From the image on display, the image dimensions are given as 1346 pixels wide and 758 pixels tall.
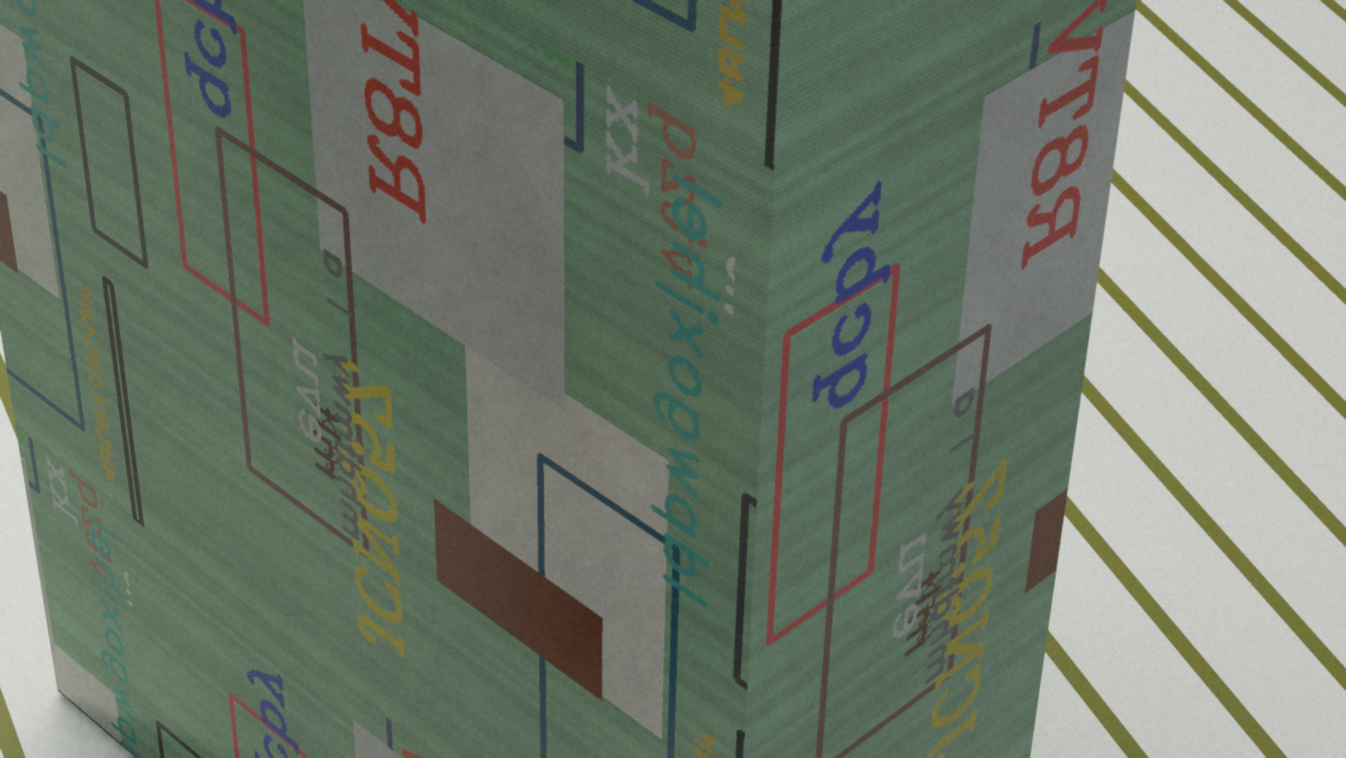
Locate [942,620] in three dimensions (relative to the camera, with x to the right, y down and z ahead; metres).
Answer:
(0.033, 0.030, 0.347)

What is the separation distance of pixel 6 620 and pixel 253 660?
92 mm

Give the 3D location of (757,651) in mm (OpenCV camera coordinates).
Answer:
(9, 31, 317)

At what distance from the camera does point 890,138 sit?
0.29m

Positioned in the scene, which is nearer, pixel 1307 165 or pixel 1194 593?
pixel 1194 593

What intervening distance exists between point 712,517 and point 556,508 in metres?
0.03

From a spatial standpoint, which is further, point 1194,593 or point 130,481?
point 1194,593

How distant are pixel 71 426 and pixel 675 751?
0.13 m

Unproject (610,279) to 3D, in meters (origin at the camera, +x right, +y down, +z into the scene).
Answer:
(-0.007, -0.011, 0.304)

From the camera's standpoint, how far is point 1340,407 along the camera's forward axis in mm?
539

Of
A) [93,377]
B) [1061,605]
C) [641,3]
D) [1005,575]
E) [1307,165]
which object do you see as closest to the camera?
[641,3]

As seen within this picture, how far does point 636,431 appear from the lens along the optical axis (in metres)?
0.31

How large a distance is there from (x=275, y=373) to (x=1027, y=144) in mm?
111

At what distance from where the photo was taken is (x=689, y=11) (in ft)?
0.90

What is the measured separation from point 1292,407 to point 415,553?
234mm

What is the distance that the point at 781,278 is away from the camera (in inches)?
11.23

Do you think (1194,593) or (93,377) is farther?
(1194,593)

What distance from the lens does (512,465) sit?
1.098ft

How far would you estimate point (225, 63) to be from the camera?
0.34 meters

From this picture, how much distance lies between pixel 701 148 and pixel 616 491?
0.175ft

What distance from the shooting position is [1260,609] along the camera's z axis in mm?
494

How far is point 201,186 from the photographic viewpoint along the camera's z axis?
36.0cm

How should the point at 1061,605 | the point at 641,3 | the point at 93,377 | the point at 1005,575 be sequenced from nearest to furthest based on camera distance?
1. the point at 641,3
2. the point at 1005,575
3. the point at 93,377
4. the point at 1061,605
